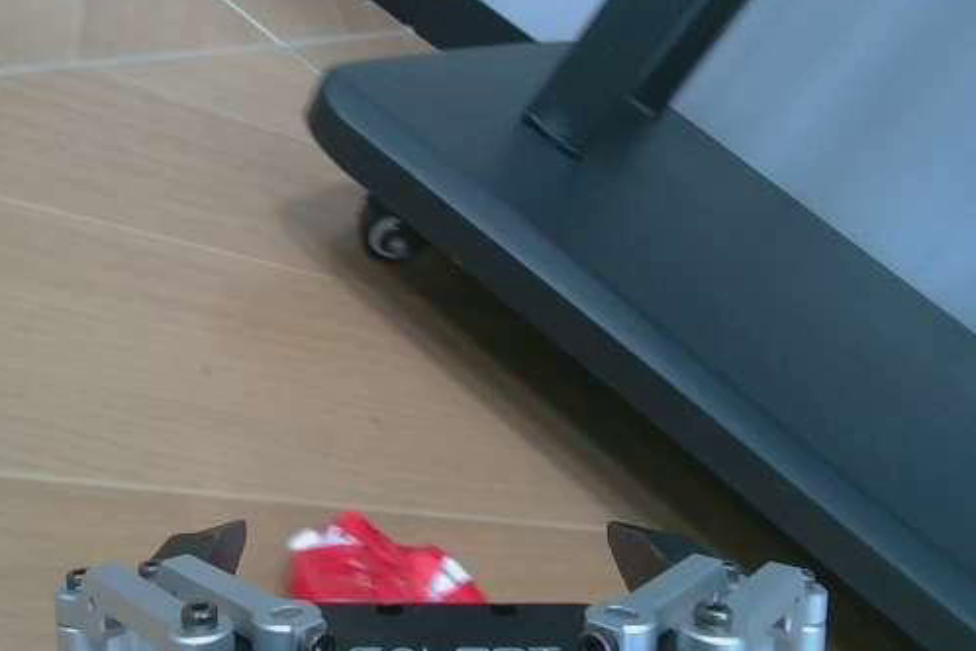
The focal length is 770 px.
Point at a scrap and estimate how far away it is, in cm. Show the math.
Position in the image: (371, 563)
Edges: (291, 557), (451, 557)
Apparent size = 451 - 291 = 160 px
Physical size ≈ 5.2 cm
Depth = focal length · physical size / apparent size = 770 · 5.2 / 160 = 25.0 cm
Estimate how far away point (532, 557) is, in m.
0.320
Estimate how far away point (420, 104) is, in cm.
37.6
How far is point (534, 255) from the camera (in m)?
0.330
